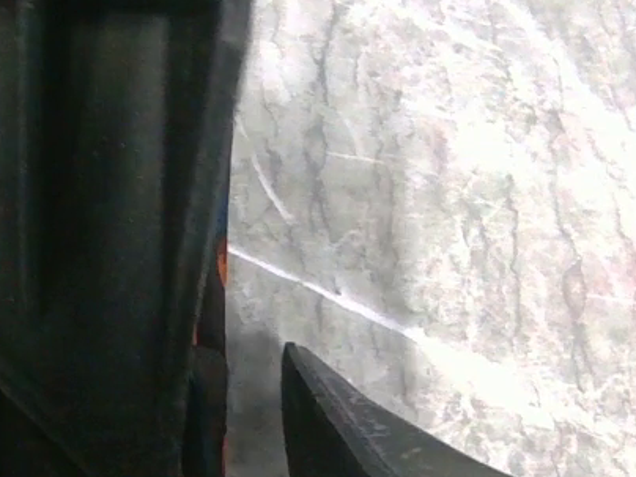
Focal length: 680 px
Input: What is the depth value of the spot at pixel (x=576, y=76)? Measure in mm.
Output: around 192 mm
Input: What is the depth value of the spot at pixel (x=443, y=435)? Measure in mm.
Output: around 163 mm
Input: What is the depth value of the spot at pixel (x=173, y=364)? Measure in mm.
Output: around 94 mm
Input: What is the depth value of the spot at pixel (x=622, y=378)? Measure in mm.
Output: around 177 mm
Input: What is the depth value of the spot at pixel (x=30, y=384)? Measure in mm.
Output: around 92 mm
